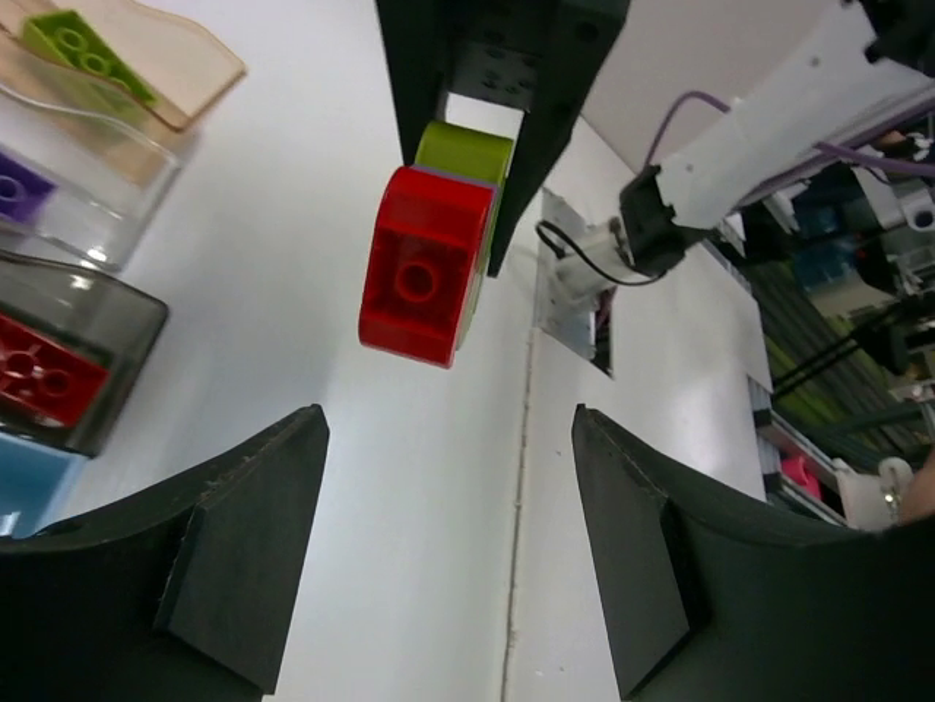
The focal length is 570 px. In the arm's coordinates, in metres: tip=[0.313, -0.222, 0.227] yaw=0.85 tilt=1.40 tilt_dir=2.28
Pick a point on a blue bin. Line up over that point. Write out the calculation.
Blue bin: pixel (37, 474)
Where the gripper would land: (192, 540)
Error right in the image ≈ -0.076 m
Error up in the image ≈ 0.013 m
Image right, in the arm's axes = (cos(yaw), sin(yaw)) = (cos(0.85), sin(0.85)) = (0.660, 0.751)
Image up, in the arm's axes = (-sin(yaw), cos(yaw)) = (-0.751, 0.660)
Move = error right × image right + error up × image up = -0.076 × (0.660, 0.751) + 0.013 × (-0.751, 0.660) = (-0.060, -0.048) m
Goal = tip + move = (0.313, -0.222) + (-0.060, -0.048) = (0.253, -0.270) m
Length of the move = √((-0.060)² + (-0.048)²) = 0.077 m
Already lined up (within 0.02 m)? 0.077 ≥ 0.02, so no
